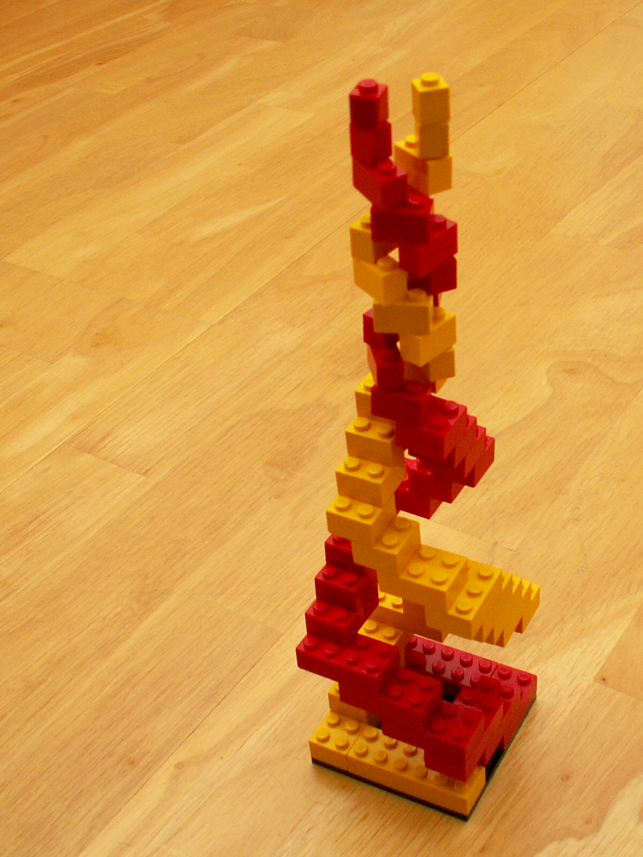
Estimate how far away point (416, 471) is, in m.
0.36
